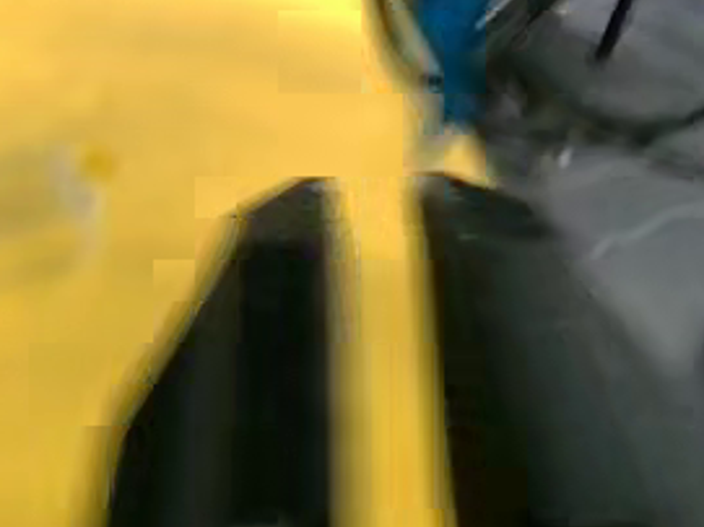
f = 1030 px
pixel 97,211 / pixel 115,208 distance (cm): 0.6
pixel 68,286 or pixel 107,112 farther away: pixel 107,112
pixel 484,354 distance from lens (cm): 7.1
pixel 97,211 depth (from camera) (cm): 35.5
